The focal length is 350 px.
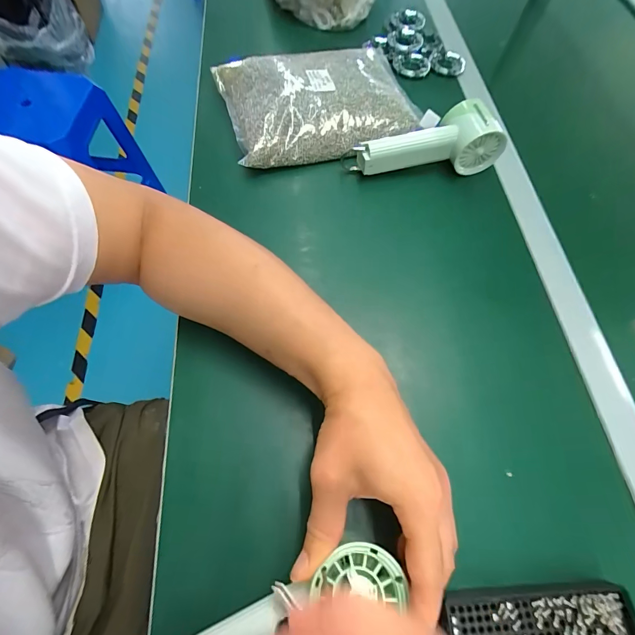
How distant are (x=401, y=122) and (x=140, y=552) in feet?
1.930

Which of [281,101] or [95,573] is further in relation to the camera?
[281,101]

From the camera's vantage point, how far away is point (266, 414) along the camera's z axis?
33.0 centimetres

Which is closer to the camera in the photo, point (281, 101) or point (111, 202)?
point (111, 202)

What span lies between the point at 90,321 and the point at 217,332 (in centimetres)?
104.8

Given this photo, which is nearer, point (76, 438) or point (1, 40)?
point (76, 438)

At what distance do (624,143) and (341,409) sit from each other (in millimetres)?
1730

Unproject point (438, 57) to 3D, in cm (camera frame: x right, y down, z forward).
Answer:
(18.9, -40.8, 55.1)

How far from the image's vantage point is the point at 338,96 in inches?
17.63

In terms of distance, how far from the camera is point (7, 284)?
8.68 inches

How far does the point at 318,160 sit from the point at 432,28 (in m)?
0.382

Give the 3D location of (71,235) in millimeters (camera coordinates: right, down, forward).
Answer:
(-167, -55, 239)

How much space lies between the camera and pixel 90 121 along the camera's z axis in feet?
3.659

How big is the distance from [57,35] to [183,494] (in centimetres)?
197.8

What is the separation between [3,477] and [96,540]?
16.9cm

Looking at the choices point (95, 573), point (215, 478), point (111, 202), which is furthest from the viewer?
point (95, 573)

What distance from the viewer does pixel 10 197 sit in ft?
0.692

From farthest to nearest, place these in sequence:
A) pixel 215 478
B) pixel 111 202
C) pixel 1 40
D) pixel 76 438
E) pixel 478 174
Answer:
pixel 1 40 → pixel 478 174 → pixel 76 438 → pixel 215 478 → pixel 111 202

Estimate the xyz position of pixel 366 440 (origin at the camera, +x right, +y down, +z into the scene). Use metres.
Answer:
(0.031, 0.078, 0.223)

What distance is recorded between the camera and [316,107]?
439mm

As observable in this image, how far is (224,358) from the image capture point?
0.335m

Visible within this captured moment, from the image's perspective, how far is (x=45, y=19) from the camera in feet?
4.593

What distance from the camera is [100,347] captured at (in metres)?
1.120
